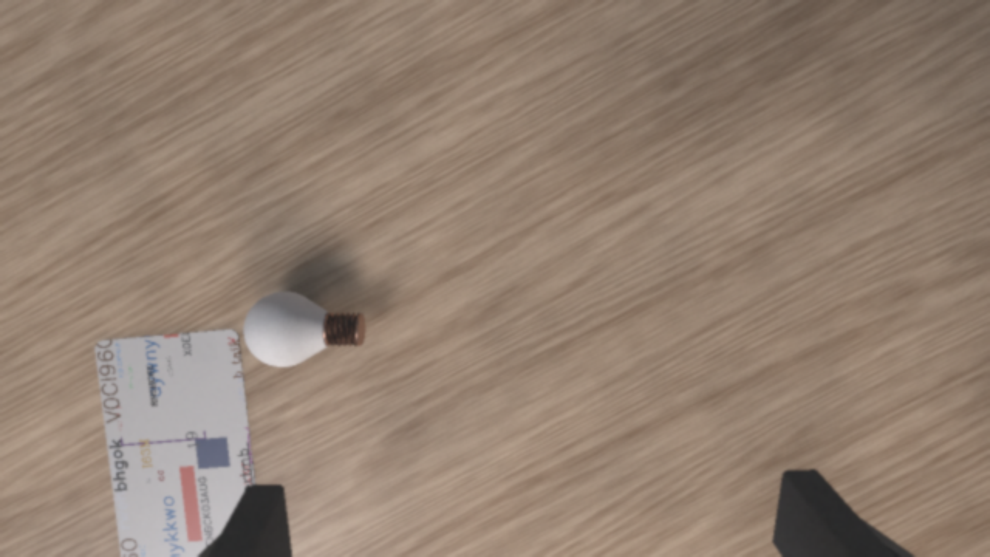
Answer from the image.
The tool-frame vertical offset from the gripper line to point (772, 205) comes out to 30 mm up.
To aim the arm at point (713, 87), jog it 76 mm to the right and 70 mm up.
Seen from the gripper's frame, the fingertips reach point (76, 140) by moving 155 mm to the left, 51 mm up and 149 mm forward.
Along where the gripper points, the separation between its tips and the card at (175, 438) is 119 mm.
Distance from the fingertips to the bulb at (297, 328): 125 mm.
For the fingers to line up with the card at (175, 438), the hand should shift 122 mm to the left.
